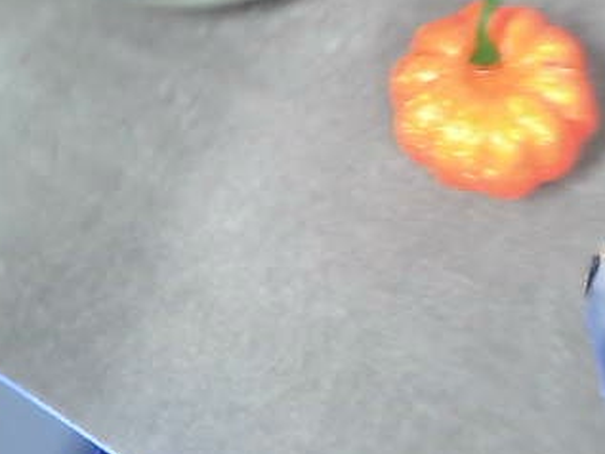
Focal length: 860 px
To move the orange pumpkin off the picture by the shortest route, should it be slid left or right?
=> right
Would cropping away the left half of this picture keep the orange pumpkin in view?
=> yes
